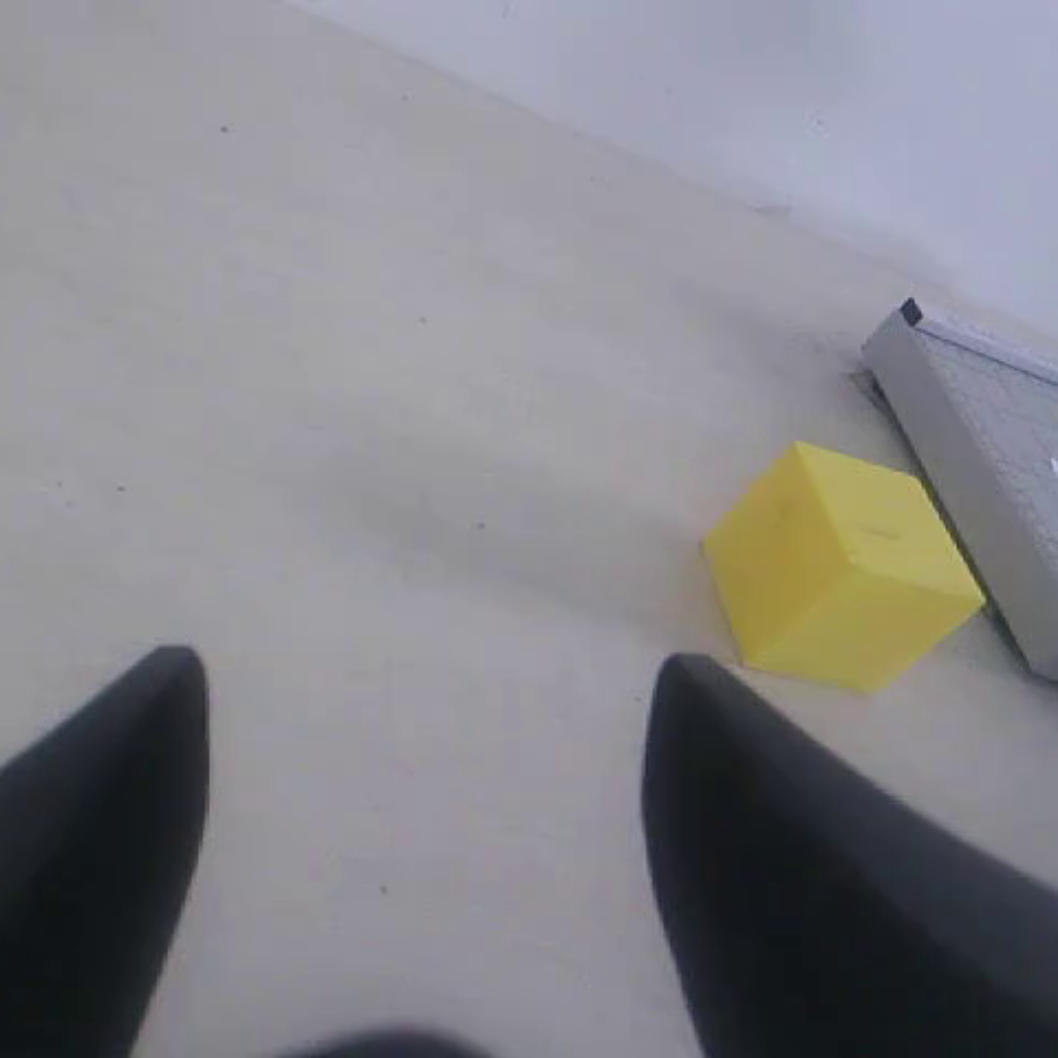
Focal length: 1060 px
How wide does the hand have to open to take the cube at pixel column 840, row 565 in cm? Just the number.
9.1
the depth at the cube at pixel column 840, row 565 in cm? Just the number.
35.3
